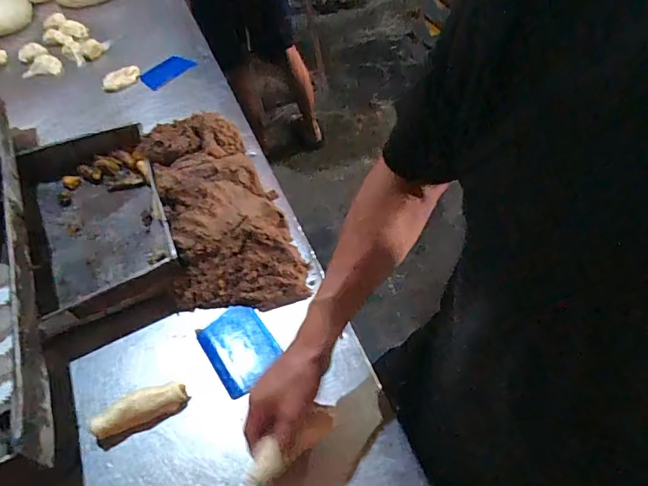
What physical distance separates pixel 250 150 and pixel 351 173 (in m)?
1.277

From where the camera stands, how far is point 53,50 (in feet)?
3.738

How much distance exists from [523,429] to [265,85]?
77.40 inches

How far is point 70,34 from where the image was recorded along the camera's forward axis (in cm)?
118.4

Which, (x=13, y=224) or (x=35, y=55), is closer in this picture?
(x=13, y=224)

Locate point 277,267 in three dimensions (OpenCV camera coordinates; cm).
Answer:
(-6.6, 3.5, 62.4)

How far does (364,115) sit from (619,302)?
1829mm

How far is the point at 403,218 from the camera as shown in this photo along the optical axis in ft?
1.526

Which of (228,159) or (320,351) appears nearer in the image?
(320,351)

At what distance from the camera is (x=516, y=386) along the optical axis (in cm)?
57.3

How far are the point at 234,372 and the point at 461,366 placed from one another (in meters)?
0.301

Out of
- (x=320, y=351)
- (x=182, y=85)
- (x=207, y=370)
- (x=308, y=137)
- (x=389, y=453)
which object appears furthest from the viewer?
(x=308, y=137)

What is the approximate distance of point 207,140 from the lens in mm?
731

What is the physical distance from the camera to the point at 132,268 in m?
0.672

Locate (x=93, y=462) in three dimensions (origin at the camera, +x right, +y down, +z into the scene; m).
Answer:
(-0.268, 0.255, 0.512)

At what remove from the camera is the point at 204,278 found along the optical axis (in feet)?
2.060

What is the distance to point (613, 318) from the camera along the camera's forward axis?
0.556 metres

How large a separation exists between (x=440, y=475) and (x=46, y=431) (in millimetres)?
458

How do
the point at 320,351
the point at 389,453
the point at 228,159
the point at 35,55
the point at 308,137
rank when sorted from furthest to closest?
1. the point at 308,137
2. the point at 35,55
3. the point at 228,159
4. the point at 389,453
5. the point at 320,351

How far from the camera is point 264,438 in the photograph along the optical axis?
1.513 ft

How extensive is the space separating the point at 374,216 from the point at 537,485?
386 millimetres

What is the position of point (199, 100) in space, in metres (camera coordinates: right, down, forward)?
(-0.274, -0.313, 0.966)
